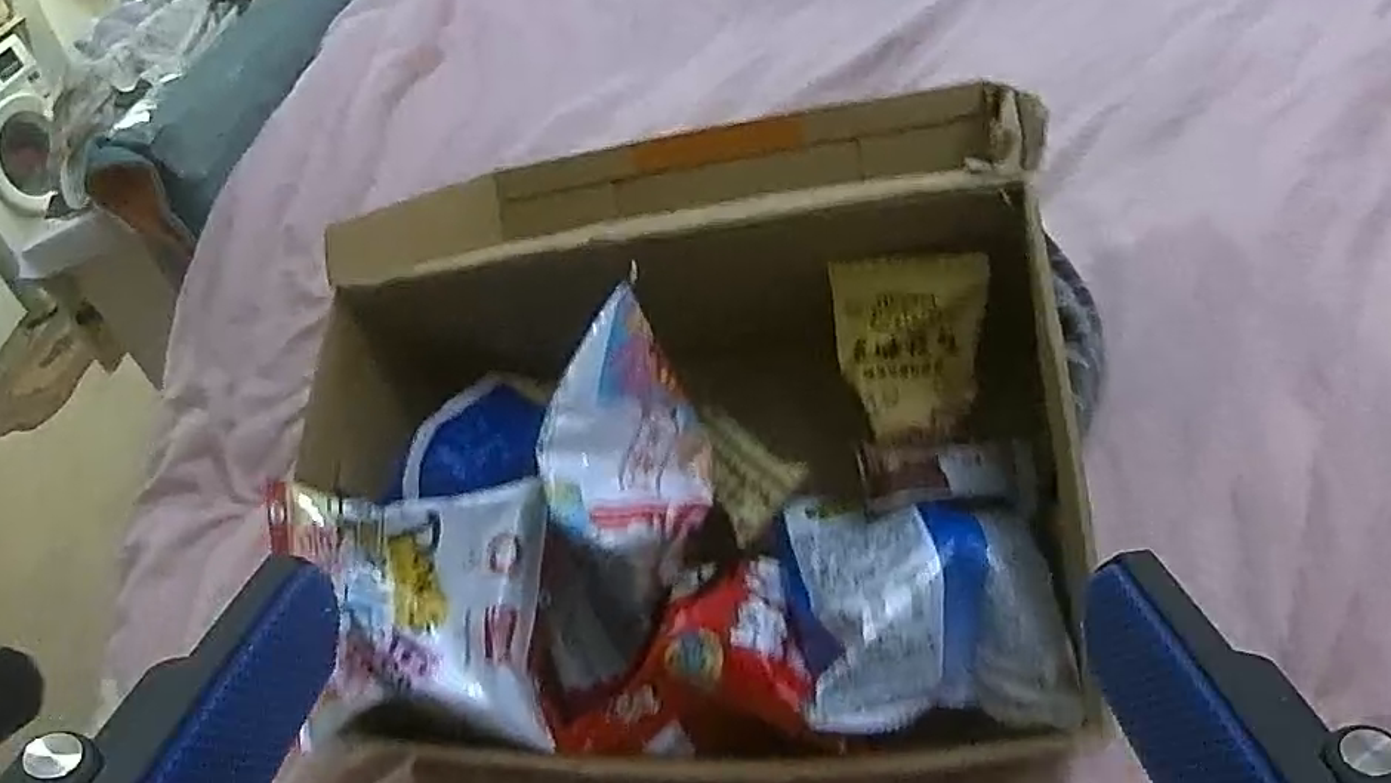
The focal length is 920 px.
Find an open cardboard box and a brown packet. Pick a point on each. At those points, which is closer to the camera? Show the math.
Open cardboard box: at (1051, 388), depth ≈ 26.5 cm
Brown packet: at (909, 338), depth ≈ 32.1 cm
Comparison: 26.5 < 32.1
Closer: open cardboard box
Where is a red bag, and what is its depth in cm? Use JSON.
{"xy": [730, 650], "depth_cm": 26.9}
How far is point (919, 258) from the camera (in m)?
0.320
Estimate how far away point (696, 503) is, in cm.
30.1
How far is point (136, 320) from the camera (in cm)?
92.7
